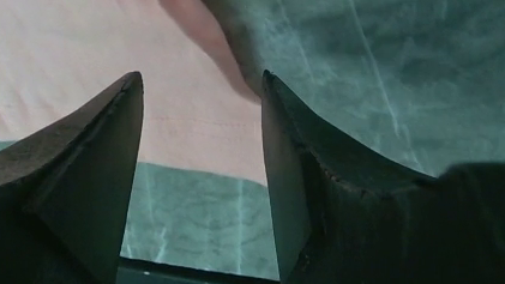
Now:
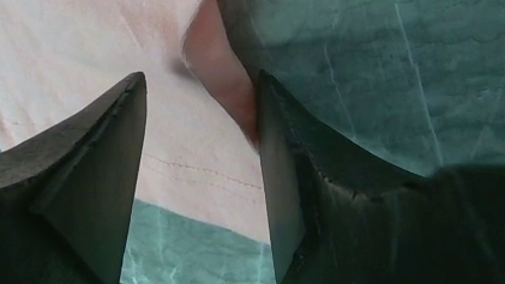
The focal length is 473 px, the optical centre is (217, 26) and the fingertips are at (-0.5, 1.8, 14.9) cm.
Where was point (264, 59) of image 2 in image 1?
[226, 7]
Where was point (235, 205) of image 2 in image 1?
[214, 148]
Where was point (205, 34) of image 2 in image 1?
out of view
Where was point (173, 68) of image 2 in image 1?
[149, 24]
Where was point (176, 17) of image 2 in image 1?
out of view
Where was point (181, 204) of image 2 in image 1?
[165, 156]
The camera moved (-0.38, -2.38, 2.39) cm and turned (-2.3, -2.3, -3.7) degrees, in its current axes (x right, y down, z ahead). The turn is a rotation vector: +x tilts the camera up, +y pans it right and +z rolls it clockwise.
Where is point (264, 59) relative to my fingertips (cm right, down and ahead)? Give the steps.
In image 1: (226, 7)
Lens distortion: small
Corrected for the turn = (226, 7) rotated by (2.3, 2.3, 3.7) degrees = (247, -11)
Disparity in y = -11 - 59 = -70 px
Pixels from centre = -11 - 26 = -37 px
Depth = (focal length × move down - pixels from centre × move ahead) / disparity = (473 × (-2.38) - (-37) × 2.39) / (-70) = (-1125.74 - (-88.43)) / (-70) = -1037.31 / (-70) = 14.8 cm
Right of the camera = (x - centre x) × depth / focal length = (264 - 217) × 14.8 / 473 = 1.5 cm
Down from the camera = (y - centre y) × depth / focal length = (59 - 26) × 14.8 / 473 = 1.0 cm
From the fingertips = (right, down, depth) - fingertips = (1.5, 1.0, 14.8) - (-0.5, 1.8, 14.9) = (2.0, -0.8, -0.1) cm
Between the fingers? maybe
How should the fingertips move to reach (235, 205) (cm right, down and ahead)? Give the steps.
In image 1: (214, 148)
Lens distortion: small
Corrected for the turn = (214, 148) rotated by (2.3, 2.3, 3.7) degrees = (226, 128)
Disparity in y = 128 - 205 = -77 px
Pixels from centre = 128 - 26 = 102 px
Depth = (focal length × move down - pixels from centre × move ahead) / disparity = (473 × (-2.38) - 102 × 2.39) / (-77) = (-1125.74 - 243.78) / (-77) = -1369.52 / (-77) = 17.8 cm
Right of the camera = (x - centre x) × depth / focal length = (235 - 217) × 17.8 / 473 = 0.7 cm
Down from the camera = (y - centre y) × depth / focal length = (205 - 26) × 17.8 / 473 = 6.7 cm
From the fingertips = (right, down, depth) - fingertips = (0.7, 6.7, 17.8) - (-0.5, 1.8, 14.9) = (1.2, 4.9, 2.9) cm
Between the fingers? no
